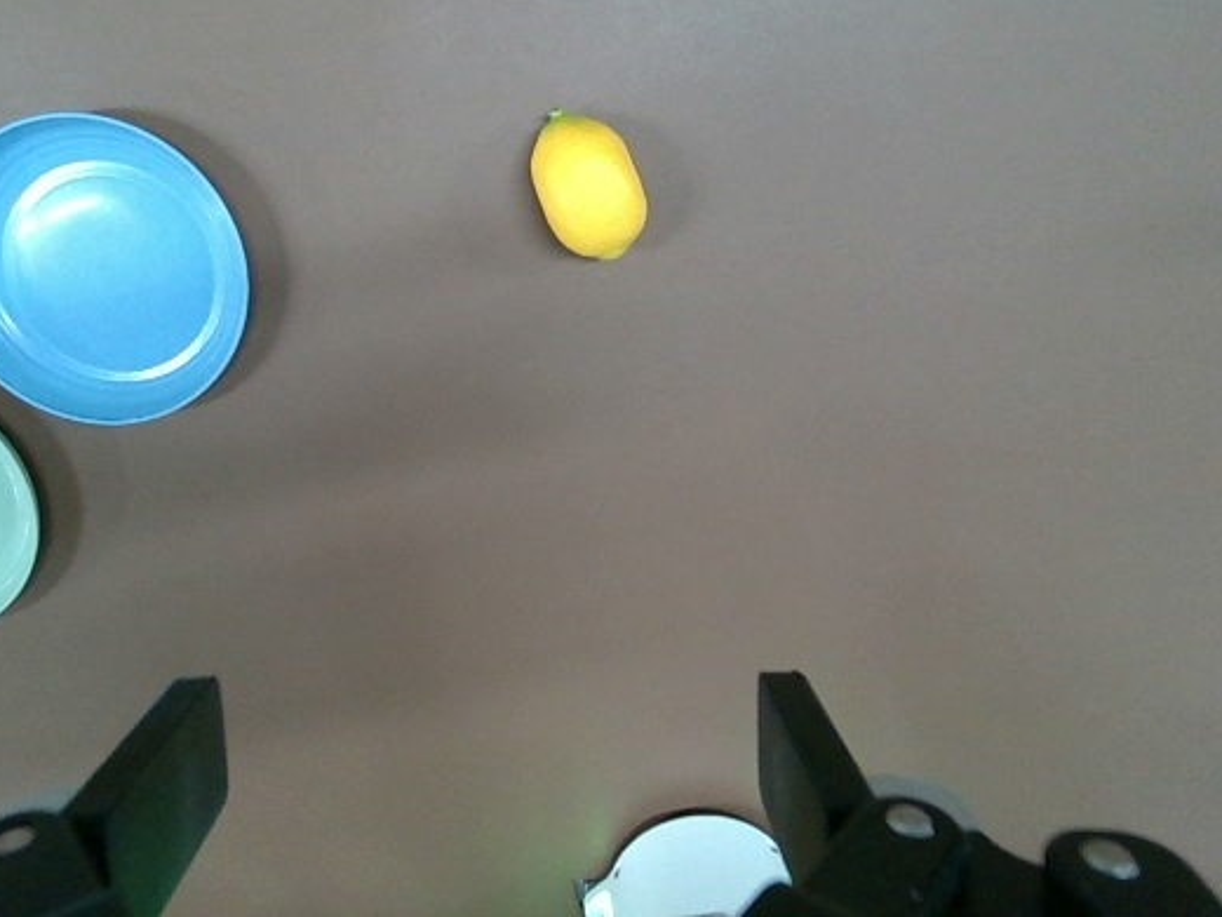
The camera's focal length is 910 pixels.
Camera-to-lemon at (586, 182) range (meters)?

0.497

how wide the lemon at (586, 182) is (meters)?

0.055

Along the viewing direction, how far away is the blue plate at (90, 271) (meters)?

0.575

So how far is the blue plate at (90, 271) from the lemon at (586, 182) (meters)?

0.325

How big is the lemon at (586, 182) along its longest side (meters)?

0.090

